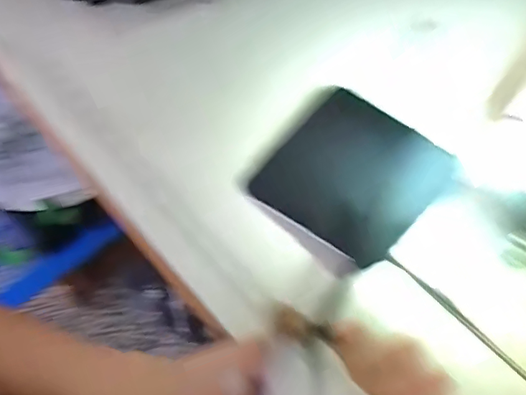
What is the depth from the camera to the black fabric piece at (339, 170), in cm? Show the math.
Opposite edges: (414, 128), (306, 249)
True size across the line of sight: about 12.2 cm
Apparent size = sqrt((414 - 306)^2 + (249 - 128)^2) = 162 px
Focal length: about 480 px
Distance from the camera = focal length * true size / apparent size = 480 * 12.2 / 162 = 36.1 cm
